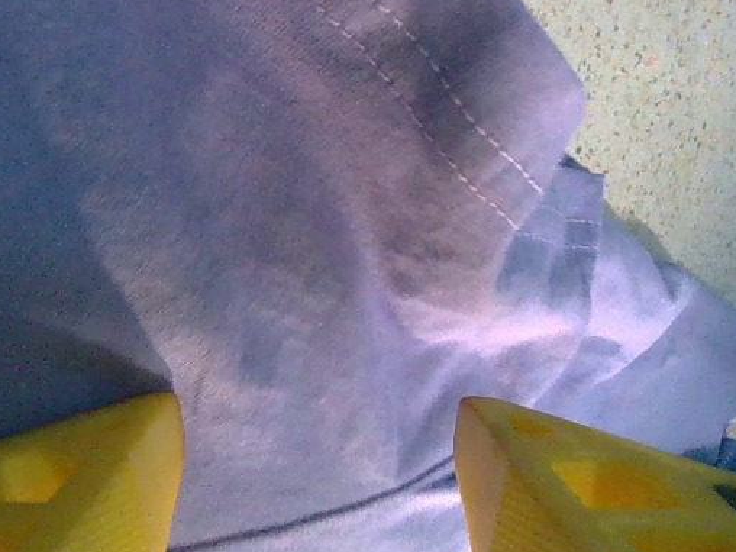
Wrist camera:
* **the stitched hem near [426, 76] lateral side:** right
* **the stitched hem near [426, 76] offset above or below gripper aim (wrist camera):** up 46 mm
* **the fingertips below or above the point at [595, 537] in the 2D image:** above
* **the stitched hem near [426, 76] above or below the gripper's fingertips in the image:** above
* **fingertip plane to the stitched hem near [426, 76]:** 49 mm
